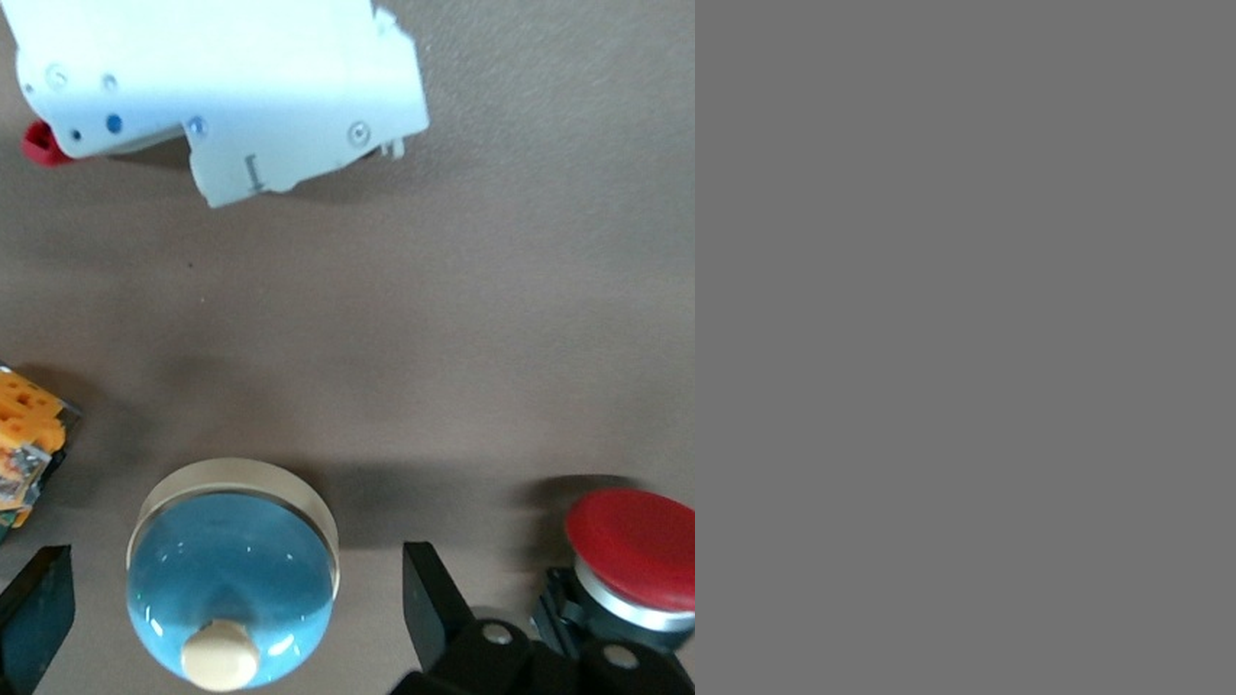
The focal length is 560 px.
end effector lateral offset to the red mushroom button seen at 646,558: 3.9 inches to the right
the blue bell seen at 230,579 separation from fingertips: 0.9 inches
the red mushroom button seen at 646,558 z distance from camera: 5.2 inches
